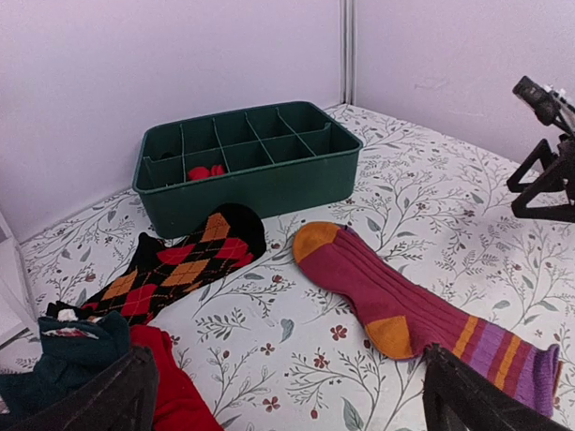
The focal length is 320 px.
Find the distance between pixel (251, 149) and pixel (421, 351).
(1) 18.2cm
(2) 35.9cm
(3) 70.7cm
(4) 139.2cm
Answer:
(2) 35.9cm
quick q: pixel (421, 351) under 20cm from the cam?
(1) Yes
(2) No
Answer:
(2) No
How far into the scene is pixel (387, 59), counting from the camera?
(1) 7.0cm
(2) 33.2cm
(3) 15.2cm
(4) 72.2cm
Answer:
(4) 72.2cm
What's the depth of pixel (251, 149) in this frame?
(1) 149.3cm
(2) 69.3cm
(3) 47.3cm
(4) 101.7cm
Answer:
(3) 47.3cm
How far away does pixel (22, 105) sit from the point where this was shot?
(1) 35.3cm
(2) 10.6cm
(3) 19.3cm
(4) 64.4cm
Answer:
(1) 35.3cm
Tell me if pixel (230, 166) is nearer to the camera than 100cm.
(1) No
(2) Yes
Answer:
(2) Yes
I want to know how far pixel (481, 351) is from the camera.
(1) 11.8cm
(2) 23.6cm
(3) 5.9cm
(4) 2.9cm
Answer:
(2) 23.6cm
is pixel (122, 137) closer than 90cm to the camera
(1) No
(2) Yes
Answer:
(2) Yes
